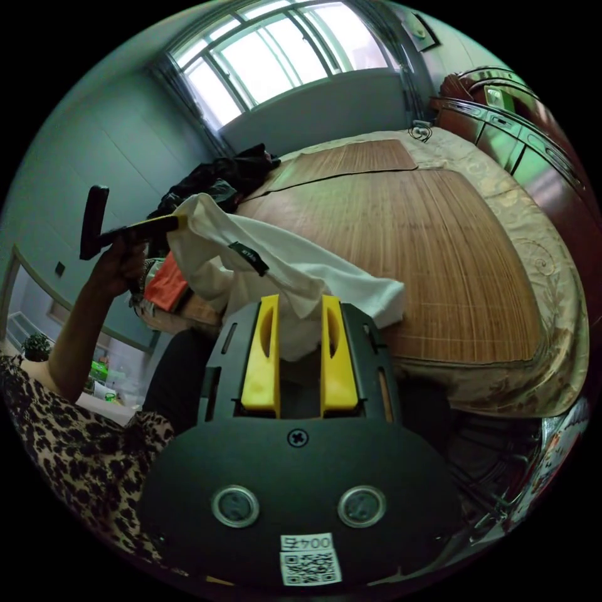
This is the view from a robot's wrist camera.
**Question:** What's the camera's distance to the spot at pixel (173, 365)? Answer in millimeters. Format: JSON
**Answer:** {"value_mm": 506}

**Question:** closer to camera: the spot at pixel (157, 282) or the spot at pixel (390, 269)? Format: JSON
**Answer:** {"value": "spot at pixel (390, 269)"}

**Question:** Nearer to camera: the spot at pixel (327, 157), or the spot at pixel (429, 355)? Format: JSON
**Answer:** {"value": "spot at pixel (429, 355)"}

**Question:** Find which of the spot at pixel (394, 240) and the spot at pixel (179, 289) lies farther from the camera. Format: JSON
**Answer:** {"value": "spot at pixel (179, 289)"}

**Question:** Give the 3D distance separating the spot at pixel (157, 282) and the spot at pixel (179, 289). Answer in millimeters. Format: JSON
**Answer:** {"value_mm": 270}

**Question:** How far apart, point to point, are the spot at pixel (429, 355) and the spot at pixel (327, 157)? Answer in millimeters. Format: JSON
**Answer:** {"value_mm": 1452}

